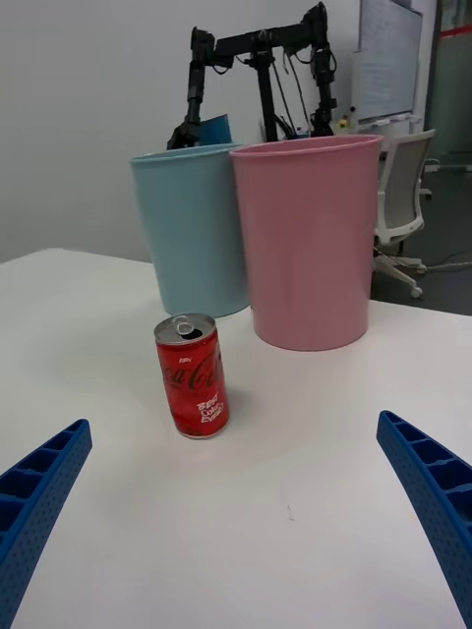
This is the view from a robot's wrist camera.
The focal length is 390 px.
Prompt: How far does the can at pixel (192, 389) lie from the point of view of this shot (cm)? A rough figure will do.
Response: 32 cm

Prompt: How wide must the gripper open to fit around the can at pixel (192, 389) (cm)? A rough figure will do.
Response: 5 cm

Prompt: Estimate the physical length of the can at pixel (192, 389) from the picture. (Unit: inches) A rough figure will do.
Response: 4 in

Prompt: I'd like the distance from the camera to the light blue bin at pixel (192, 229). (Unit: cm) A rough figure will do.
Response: 50 cm

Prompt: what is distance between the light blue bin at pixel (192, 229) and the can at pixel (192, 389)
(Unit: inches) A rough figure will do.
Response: 10 in

